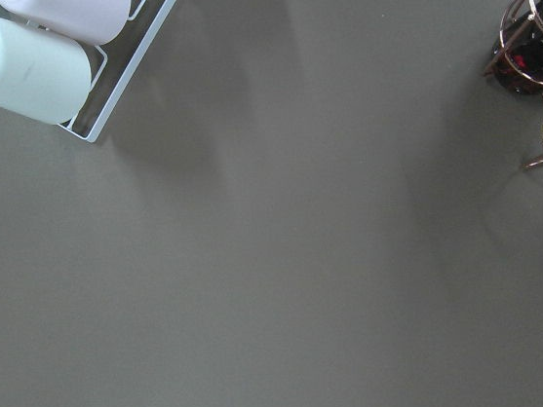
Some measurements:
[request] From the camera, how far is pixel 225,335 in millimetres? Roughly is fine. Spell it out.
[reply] four hundred twenty-seven millimetres
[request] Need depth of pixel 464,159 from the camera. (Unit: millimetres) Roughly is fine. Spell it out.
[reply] four hundred eleven millimetres
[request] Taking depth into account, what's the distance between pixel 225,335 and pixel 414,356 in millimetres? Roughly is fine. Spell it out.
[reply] one hundred seventy-two millimetres
